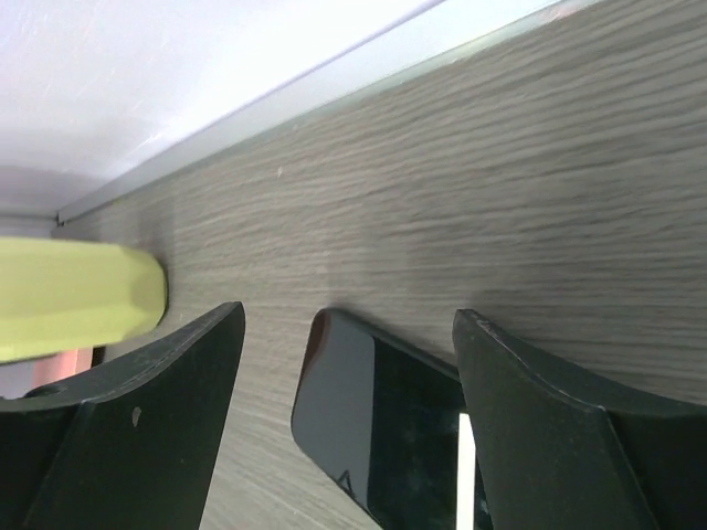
Between the surface at <329, 50> and the surface at <631, 48>, the one lying at greater depth is the surface at <329, 50>.
Looking through the camera, the surface at <607, 269> is about 118 millimeters away.
Measured in 3D, the distance from the surface at <631, 48> to the surface at <577, 152> is 29 millimeters.
The camera sees the surface at <577, 152> at a depth of 123 millimeters.
